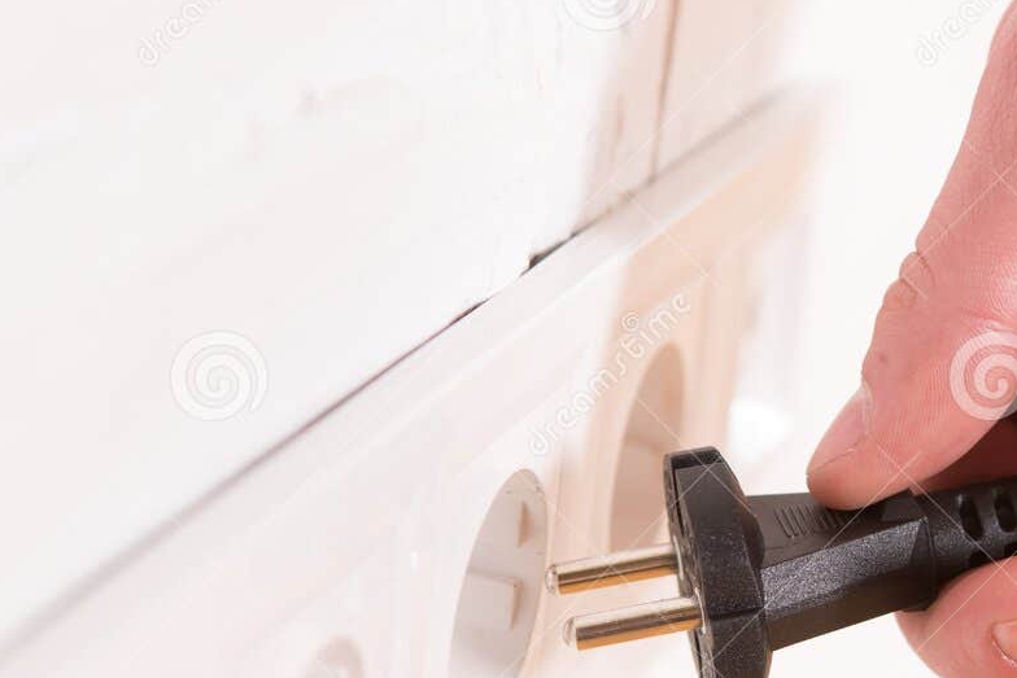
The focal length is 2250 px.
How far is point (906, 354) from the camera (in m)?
0.32
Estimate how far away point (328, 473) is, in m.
0.26
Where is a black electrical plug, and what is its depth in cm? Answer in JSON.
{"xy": [810, 563], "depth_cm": 30.3}
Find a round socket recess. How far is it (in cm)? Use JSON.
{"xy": [496, 607], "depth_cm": 32.9}
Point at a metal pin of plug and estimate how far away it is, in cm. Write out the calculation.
Pixel: (634, 624)
Edges: (566, 635), (701, 611)
Span in the image = sqrt((701 - 566)^2 + (635 - 611)^2) = 137 px
Real span: about 1.8 cm
Depth = focal length * real span / span in the image = 2250 * 1.8 / 137 = 29.6 cm
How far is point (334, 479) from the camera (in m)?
0.26
